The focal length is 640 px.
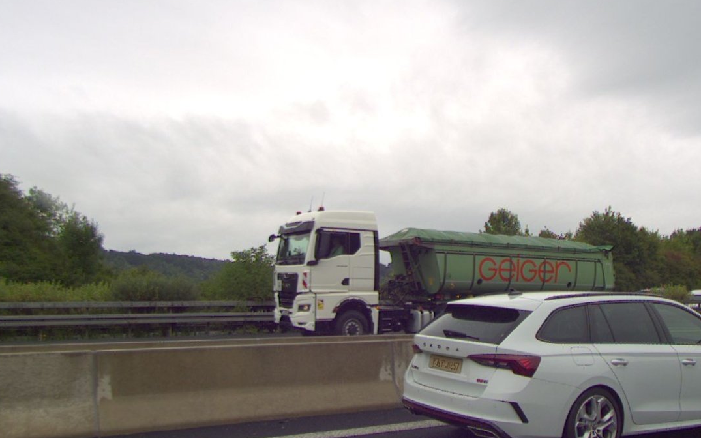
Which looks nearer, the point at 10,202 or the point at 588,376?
the point at 588,376

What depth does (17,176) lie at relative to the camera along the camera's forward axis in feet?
169

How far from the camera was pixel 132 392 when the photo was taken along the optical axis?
6.55 m

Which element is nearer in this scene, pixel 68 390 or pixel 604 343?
pixel 604 343

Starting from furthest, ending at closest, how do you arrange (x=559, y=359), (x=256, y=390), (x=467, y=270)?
1. (x=467, y=270)
2. (x=256, y=390)
3. (x=559, y=359)

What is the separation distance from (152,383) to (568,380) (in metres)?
4.16

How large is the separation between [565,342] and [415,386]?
1580mm

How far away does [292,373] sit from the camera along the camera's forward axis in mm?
7422

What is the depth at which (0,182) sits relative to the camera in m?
47.0

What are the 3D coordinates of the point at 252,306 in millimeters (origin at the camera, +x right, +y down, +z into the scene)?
(-3699, 3218, 24416)

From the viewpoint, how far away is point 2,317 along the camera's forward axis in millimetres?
19640

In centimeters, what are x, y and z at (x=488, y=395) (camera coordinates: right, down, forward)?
(107, 131, 484)

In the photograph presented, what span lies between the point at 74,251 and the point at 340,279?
34313 mm

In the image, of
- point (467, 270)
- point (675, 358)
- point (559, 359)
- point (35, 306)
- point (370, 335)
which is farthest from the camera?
point (35, 306)

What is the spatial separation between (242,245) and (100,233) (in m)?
26.7

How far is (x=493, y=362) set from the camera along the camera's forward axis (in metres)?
4.89

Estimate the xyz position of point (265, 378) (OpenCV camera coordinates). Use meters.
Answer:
(-0.97, 1.75, 7.26)

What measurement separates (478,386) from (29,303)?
19840 millimetres

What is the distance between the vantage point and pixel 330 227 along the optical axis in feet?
62.5

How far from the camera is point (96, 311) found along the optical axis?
2091 cm

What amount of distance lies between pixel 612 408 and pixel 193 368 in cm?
427

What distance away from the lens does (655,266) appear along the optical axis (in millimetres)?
71354

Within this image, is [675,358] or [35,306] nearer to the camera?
[675,358]
